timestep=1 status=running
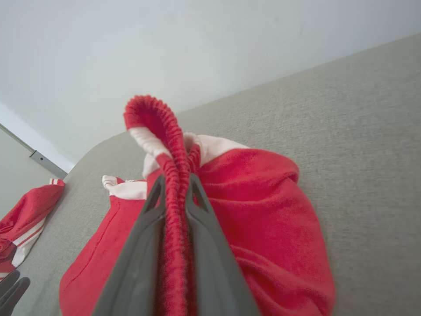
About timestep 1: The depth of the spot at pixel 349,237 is five inches.
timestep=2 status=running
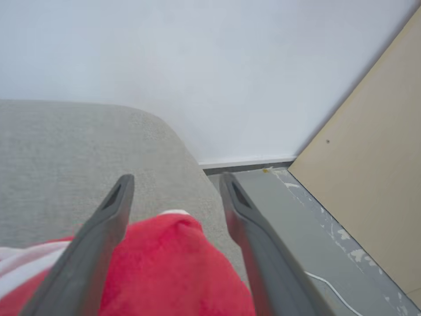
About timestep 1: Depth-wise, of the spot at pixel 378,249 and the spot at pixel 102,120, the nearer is the spot at pixel 378,249.
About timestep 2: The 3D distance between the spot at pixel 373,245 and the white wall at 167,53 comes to thirty-six inches.
